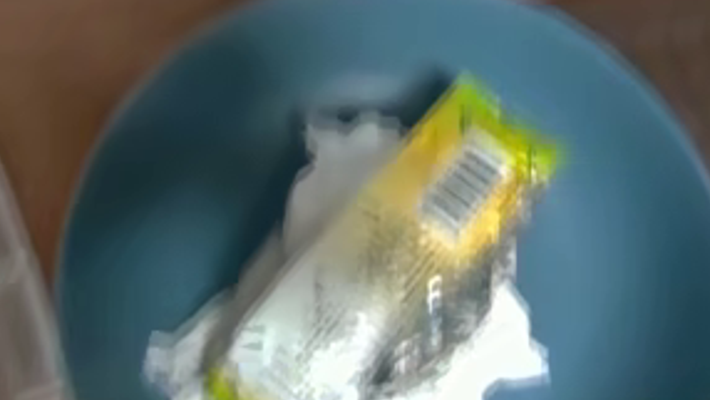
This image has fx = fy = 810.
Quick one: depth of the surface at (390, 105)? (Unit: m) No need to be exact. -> About 0.30 m
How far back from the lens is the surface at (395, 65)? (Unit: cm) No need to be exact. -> About 29 cm
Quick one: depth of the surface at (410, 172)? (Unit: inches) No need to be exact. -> About 10 in
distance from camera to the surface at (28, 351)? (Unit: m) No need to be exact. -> About 0.26 m
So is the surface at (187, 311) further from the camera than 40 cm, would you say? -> No
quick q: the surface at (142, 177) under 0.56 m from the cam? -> Yes
